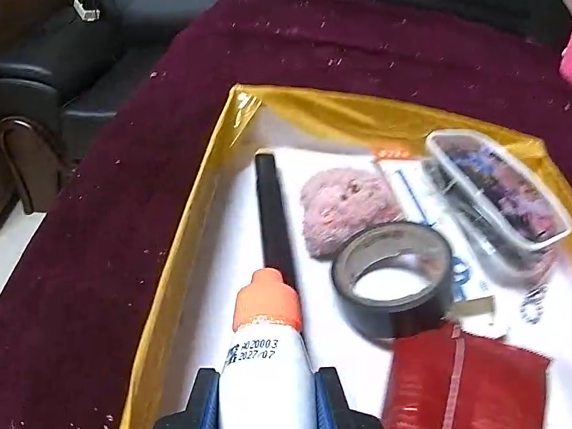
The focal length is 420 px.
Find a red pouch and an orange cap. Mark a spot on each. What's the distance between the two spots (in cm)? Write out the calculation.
Red pouch: pixel (467, 406), depth ≈ 14.3 cm
Orange cap: pixel (267, 304), depth ≈ 12.0 cm
Gap in the image plane ≈ 8.9 cm
Depth gap = 14.3 − 12.0 = 2.3 cm
Distance = √(gap in the image plane² + depth gap²) = √(8.9² + 2.3²) = 9.2 cm
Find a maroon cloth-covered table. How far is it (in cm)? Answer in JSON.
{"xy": [107, 257], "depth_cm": 20.8}
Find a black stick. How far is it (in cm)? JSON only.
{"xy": [273, 216], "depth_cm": 21.4}
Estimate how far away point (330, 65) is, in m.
0.38
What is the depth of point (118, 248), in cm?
21.3
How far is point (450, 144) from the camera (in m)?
0.23
